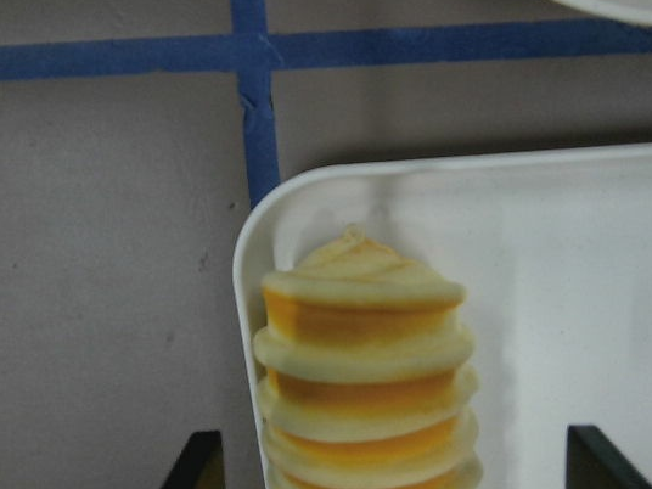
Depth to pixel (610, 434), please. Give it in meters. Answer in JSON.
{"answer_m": 0.194}
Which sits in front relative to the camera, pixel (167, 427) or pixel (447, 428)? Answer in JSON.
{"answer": "pixel (447, 428)"}
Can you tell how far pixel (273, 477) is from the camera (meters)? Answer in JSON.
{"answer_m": 0.177}
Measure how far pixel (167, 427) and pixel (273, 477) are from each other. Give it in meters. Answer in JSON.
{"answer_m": 0.052}
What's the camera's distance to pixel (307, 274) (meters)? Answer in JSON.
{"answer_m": 0.155}
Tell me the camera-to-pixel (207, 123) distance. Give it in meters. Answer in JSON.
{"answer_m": 0.172}
